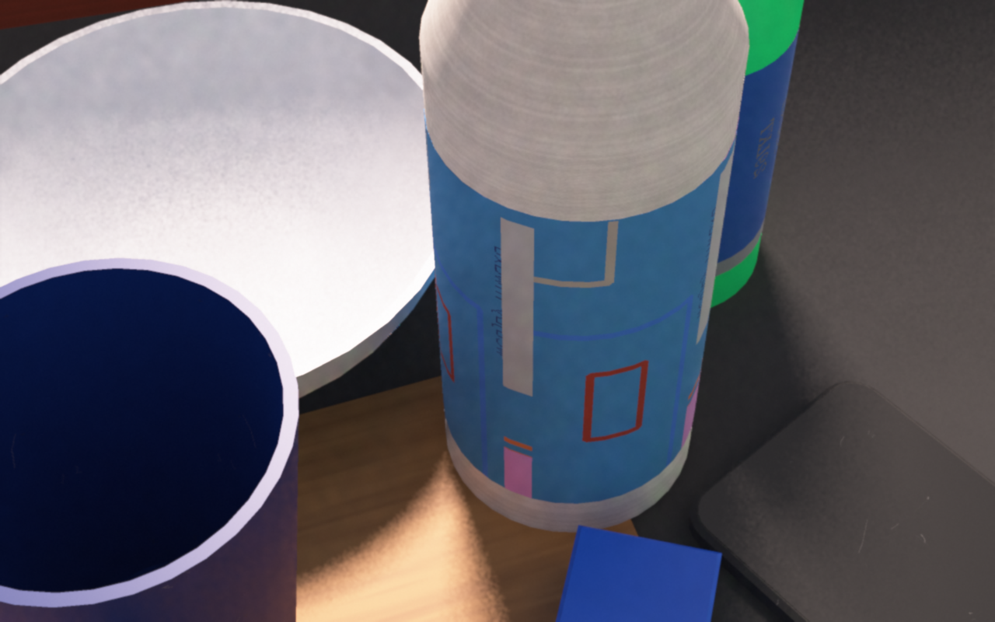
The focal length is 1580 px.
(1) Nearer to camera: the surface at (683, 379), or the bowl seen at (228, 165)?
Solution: the surface at (683, 379)
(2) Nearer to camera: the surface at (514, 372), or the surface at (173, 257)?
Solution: the surface at (514, 372)
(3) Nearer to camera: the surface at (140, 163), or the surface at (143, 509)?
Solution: the surface at (143, 509)
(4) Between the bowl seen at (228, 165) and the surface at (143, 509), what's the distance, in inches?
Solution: 5.5 inches
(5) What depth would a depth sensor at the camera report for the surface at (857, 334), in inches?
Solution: 18.7 inches
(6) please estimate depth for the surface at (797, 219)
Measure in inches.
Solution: 19.8 inches
